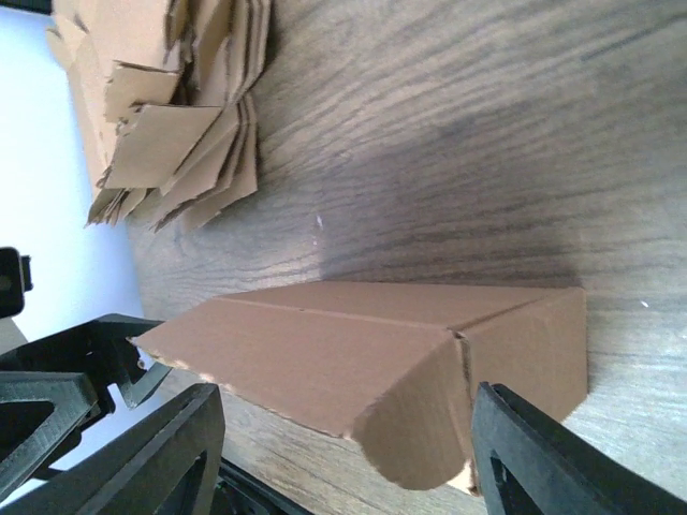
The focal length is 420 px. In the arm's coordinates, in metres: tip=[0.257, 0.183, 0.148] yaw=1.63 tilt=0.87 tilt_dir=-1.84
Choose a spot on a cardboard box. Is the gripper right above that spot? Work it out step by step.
Cardboard box: at (378, 365)
Where the gripper would land: (408, 379)
Gap right in the picture ≈ -0.012 m
Gap up in the picture ≈ 0.000 m
Picture right, in the arm's axes = (cos(yaw), sin(yaw)) = (cos(1.63), sin(1.63)) = (-0.059, 0.998)
Picture up, in the arm's axes = (-sin(yaw), cos(yaw)) = (-0.998, -0.059)
Move = gap right × picture right + gap up × picture up = -0.012 × (-0.059, 0.998) + 0.000 × (-0.998, -0.059) = (0.001, -0.012) m
Goal = tip + move = (0.257, 0.183) + (0.001, -0.012) = (0.258, 0.171) m
Distance to move = √(0.001² + (-0.012)²) = 0.012 m
Lined up (within 0.02 m)? 0.012 < 0.02, so yes
